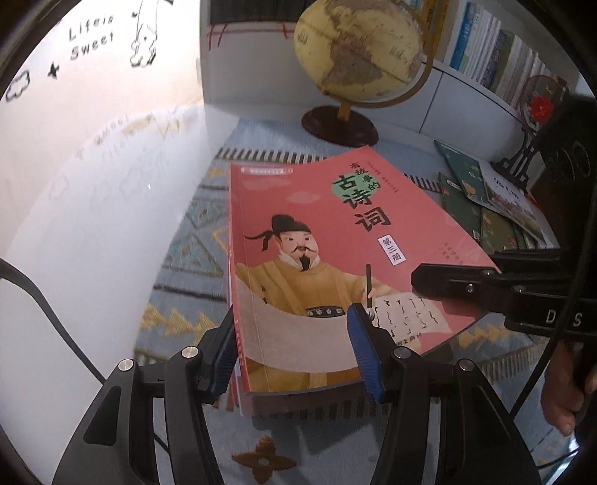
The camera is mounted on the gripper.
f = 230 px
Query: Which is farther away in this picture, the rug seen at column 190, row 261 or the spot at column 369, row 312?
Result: rug seen at column 190, row 261
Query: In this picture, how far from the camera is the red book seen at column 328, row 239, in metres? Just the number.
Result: 0.165
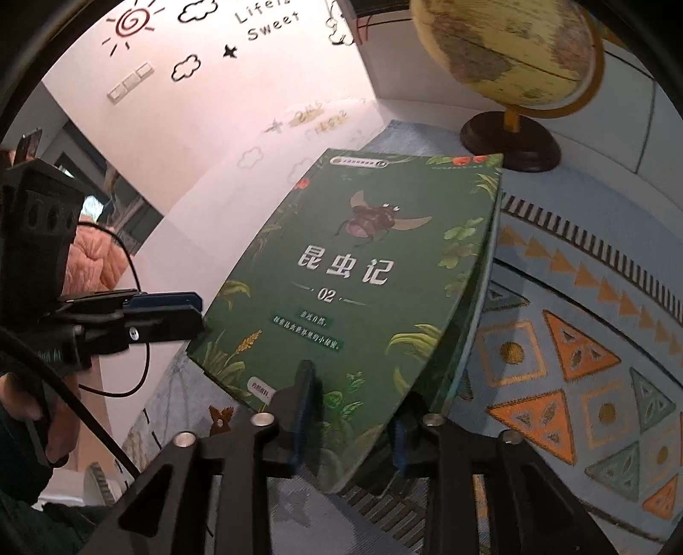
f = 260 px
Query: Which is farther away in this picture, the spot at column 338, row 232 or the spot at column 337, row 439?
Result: spot at column 338, row 232
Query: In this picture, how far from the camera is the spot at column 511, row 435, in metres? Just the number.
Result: 0.061
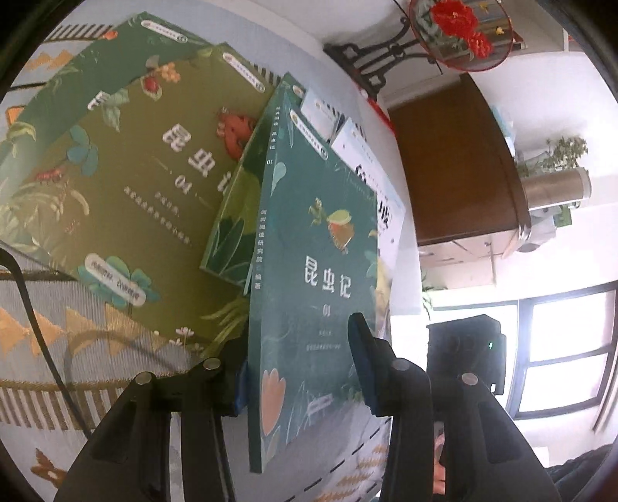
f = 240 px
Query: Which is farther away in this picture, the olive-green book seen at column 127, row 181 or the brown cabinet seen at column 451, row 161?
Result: brown cabinet
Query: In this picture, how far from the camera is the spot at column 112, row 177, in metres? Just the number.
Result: 0.082
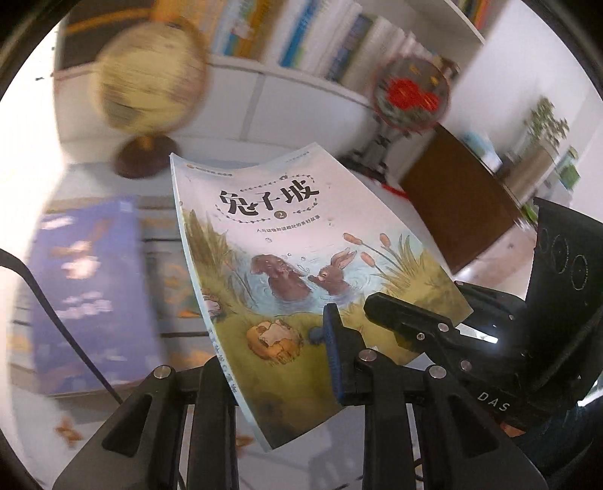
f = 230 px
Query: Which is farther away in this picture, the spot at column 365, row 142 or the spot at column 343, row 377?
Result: spot at column 365, row 142
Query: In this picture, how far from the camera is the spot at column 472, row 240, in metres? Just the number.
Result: 0.455
